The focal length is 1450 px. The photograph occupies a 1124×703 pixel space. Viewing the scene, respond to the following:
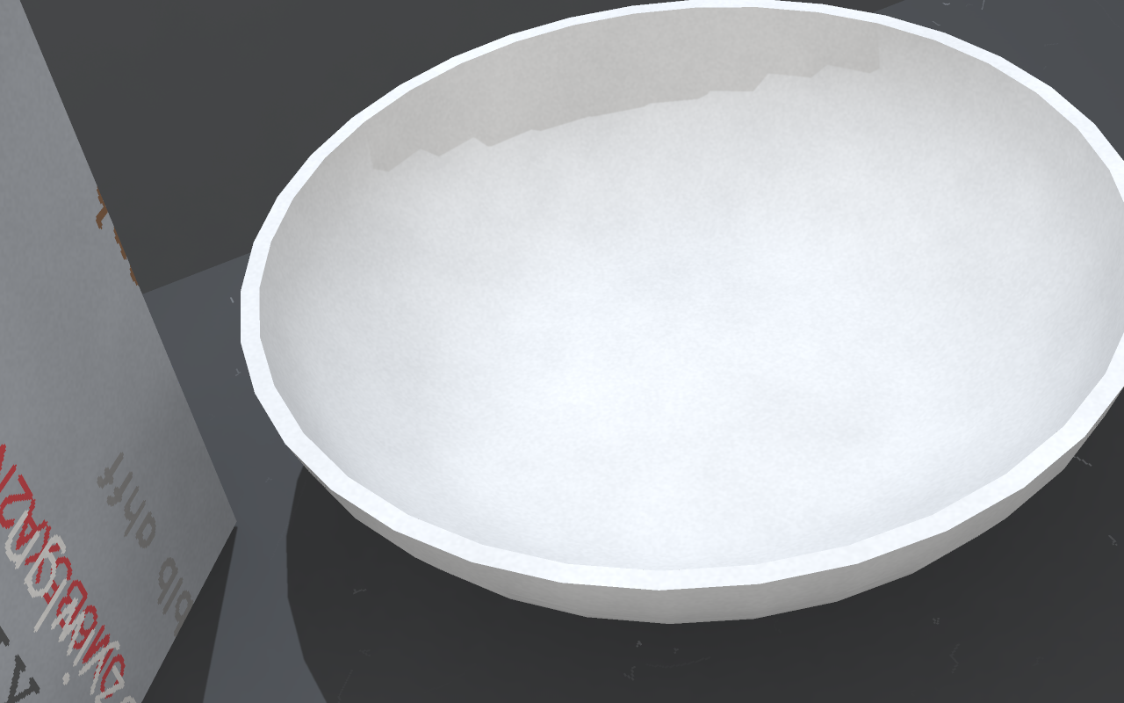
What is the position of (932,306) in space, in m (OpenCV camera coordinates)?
(0.065, -0.008, 0.254)

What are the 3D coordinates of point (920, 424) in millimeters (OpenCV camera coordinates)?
(59, 12, 237)

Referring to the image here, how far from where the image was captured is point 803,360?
252 millimetres

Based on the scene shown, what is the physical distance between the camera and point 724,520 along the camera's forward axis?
0.749 ft

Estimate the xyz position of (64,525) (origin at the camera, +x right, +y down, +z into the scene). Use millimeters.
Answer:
(-67, 24, 197)

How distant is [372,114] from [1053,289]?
0.400 feet

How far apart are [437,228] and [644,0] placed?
0.463 metres

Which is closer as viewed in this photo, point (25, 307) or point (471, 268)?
point (25, 307)

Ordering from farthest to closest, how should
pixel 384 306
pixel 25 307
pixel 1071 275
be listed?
pixel 384 306 > pixel 1071 275 > pixel 25 307

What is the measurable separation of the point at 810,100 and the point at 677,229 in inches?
1.39

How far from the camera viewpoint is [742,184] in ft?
0.921

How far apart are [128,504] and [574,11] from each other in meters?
0.519

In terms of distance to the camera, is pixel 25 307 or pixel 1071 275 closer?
pixel 25 307

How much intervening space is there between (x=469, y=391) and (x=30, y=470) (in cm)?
8.6

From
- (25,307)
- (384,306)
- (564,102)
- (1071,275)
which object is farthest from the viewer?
(564,102)

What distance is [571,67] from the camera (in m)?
0.281

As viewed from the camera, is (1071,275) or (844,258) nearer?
(1071,275)

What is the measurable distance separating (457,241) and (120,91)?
15.28 inches

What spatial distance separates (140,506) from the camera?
215mm

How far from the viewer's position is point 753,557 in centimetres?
22.0

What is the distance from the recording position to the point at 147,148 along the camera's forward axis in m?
0.632

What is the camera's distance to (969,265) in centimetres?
25.3

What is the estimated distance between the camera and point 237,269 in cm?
29.7
